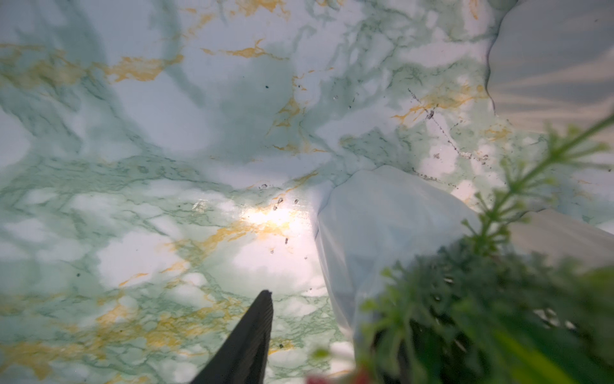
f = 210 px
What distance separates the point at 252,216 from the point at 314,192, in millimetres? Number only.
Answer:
44
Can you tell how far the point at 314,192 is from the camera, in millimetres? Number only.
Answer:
145
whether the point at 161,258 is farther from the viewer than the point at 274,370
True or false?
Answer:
false
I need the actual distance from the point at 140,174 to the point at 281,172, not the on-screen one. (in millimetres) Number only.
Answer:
80
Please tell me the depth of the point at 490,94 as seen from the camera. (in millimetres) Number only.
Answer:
147
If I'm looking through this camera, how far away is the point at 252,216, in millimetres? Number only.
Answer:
142
